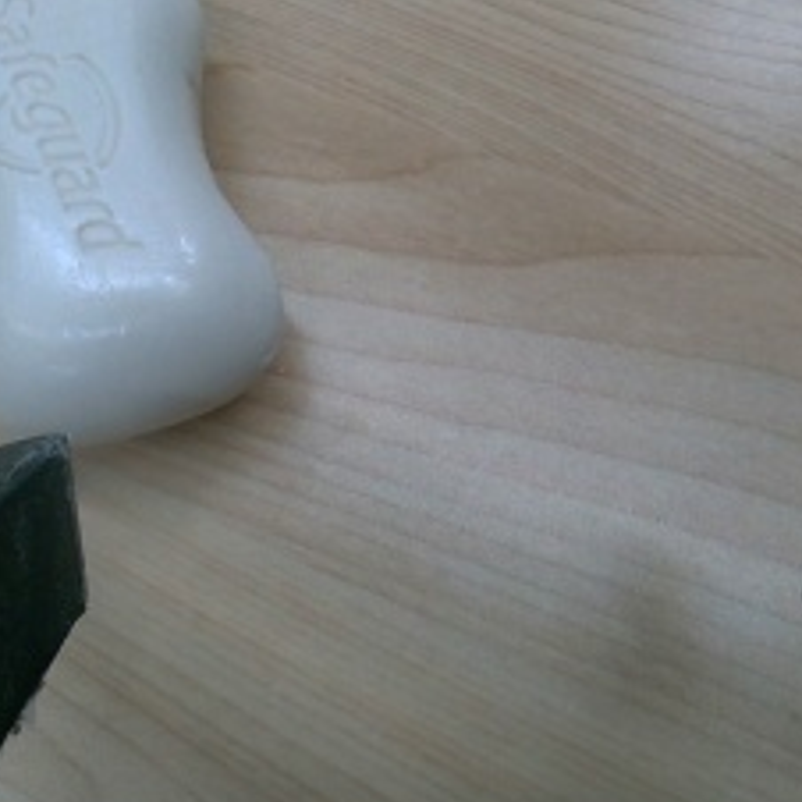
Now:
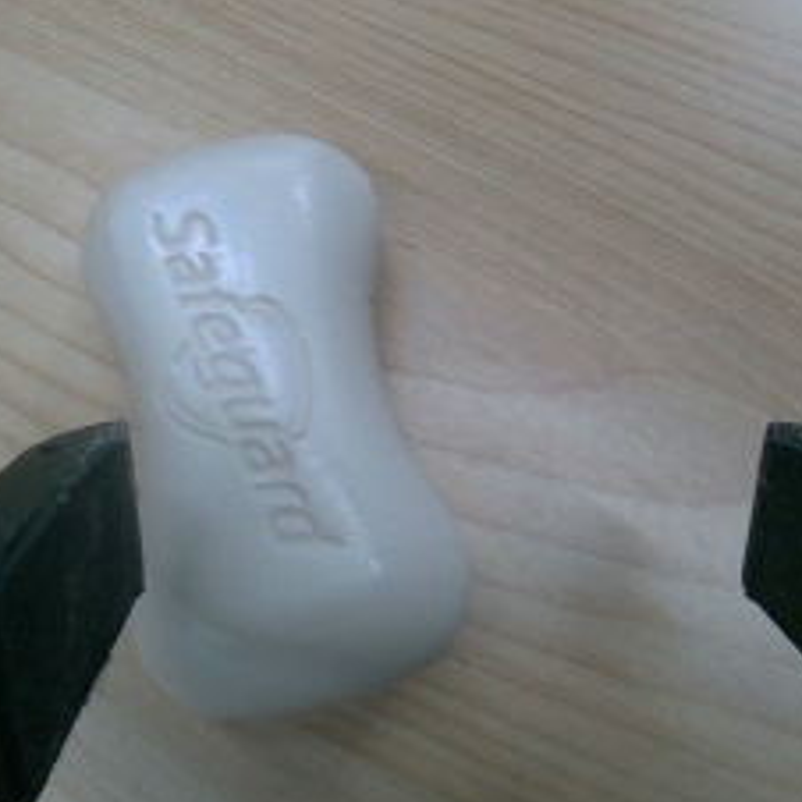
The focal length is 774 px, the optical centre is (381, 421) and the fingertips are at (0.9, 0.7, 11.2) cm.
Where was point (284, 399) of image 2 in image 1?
[92, 136]
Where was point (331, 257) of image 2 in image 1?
[142, 27]
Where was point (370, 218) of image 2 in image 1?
[189, 13]
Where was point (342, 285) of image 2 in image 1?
[152, 53]
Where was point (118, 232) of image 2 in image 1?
out of view
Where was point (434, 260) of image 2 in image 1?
[269, 77]
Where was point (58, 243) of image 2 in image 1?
out of view
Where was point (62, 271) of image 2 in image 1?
out of view
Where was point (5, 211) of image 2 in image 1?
out of view
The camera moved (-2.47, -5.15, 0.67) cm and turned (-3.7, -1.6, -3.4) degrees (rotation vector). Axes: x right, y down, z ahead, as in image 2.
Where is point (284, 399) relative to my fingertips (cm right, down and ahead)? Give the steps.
Match in image 1: (92, 136)
Lens distortion: small
Without the rotation = (92, 136) rotated by (3.7, 1.6, 3.4) degrees = (128, 64)
Parallax in y = 64 - 399 = -335 px
Pixels from centre = 64 - 421 = -357 px
Depth = (focal length * move down - pixels from centre * move ahead) / parallax = (774 * (-5.15) - (-357) * 0.67) / (-335) = (-3986.1 - (-239.19)) / (-335) = -3746.91 / (-335) = 11.2 cm
Right of the camera = (x - centre x) * depth / focal length = (284 - 381) * 11.2 / 774 = -1.4 cm
Down from the camera = (y - centre y) * depth / focal length = (399 - 421) * 11.2 / 774 = -0.3 cm
Offset = (right, down, depth) - fingertips = (-1.4, -0.3, 11.2) - (0.9, 0.7, 11.2) = (-2.3, -1.0, 0.0) cm
Between the fingers? maybe
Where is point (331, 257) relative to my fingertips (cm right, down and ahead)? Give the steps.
Match in image 1: (142, 27)
Lens distortion: small
Without the rotation = (142, 27) rotated by (3.7, 1.6, 3.4) degrees = (183, -48)
Parallax in y = -48 - 257 = -305 px
Pixels from centre = -48 - 421 = -469 px
Depth = (focal length * move down - pixels from centre * move ahead) / parallax = (774 * (-5.15) - (-469) * 0.67) / (-305) = (-3986.1 - (-314.23)) / (-305) = -3671.87 / (-305) = 12.0 cm
Right of the camera = (x - centre x) * depth / focal length = (331 - 381) * 12.0 / 774 = -0.8 cm
Down from the camera = (y - centre y) * depth / focal length = (257 - 421) * 12.0 / 774 = -2.5 cm
Offset = (right, down, depth) - fingertips = (-0.8, -2.5, 12.0) - (0.9, 0.7, 11.2) = (-1.7, -3.2, 0.8) cm
Between the fingers? no
